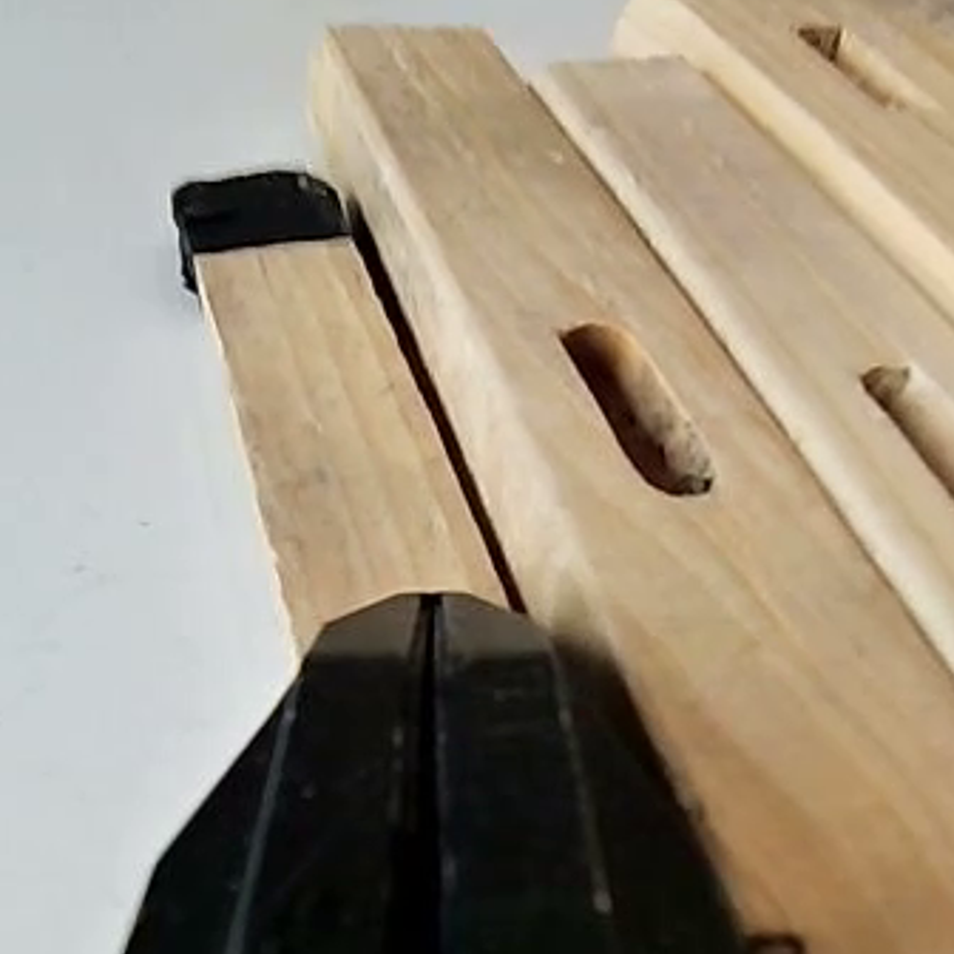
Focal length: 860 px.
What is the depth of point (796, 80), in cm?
15.9
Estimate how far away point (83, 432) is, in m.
0.12
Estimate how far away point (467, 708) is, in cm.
7.6
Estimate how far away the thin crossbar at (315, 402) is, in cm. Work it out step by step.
Physical size ≈ 2.6 cm
Edge pixels: (239, 425), (421, 371)
Size in pixels = √((421 − 239)² + (425 − 371)²) = 190 px
Distance = focal length × physical size ÷ size in pixels = 860 × 2.6 ÷ 190 = 11.8 cm
